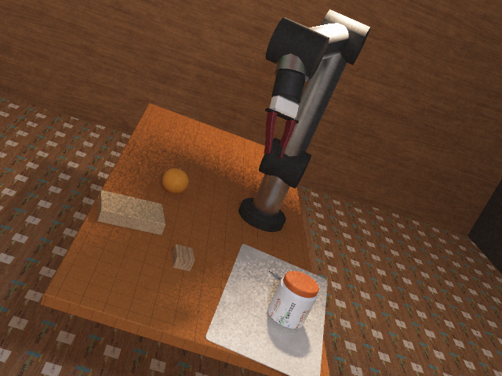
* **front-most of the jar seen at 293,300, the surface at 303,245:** jar seen at 293,300
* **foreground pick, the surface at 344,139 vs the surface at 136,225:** surface at 136,225
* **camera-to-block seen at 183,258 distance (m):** 1.42
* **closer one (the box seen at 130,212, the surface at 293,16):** box seen at 130,212
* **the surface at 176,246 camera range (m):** 1.46
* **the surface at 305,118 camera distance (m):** 1.69
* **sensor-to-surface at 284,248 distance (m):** 1.73
